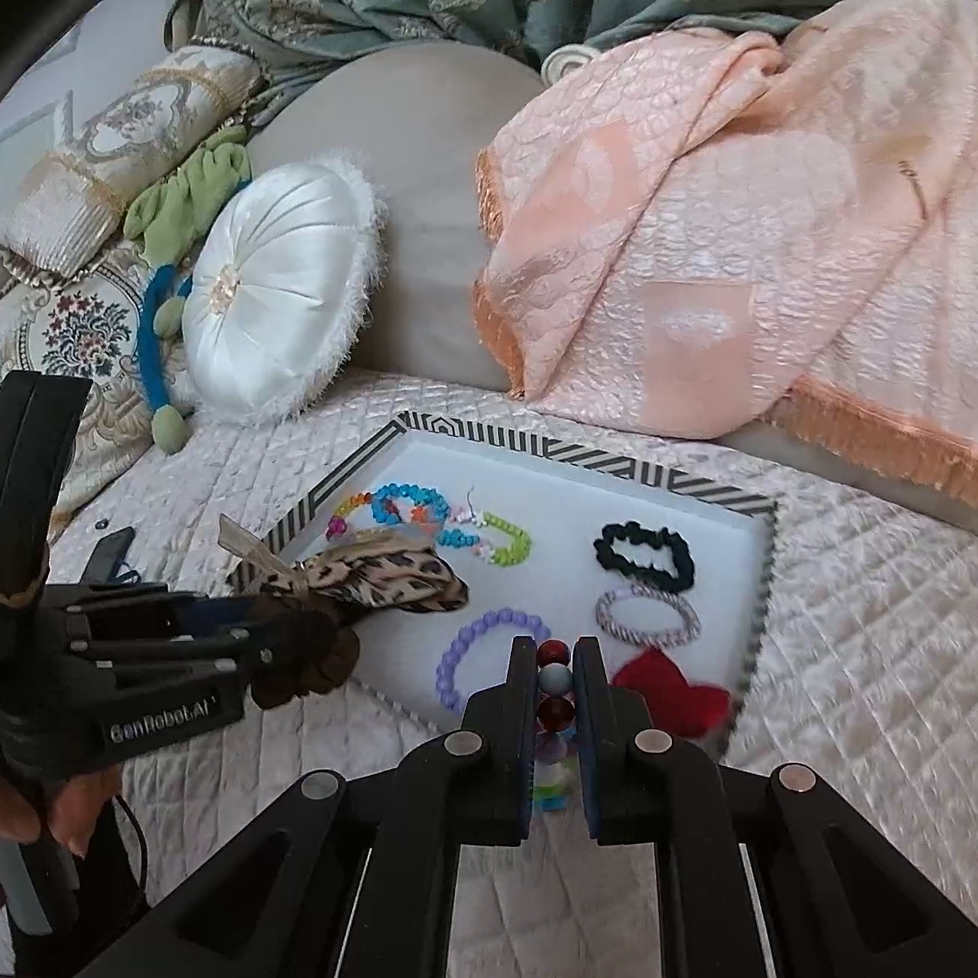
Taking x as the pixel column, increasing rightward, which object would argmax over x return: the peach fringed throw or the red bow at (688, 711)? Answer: the peach fringed throw
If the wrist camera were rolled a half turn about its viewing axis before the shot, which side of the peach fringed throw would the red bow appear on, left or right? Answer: right
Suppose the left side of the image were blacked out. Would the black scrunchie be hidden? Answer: no
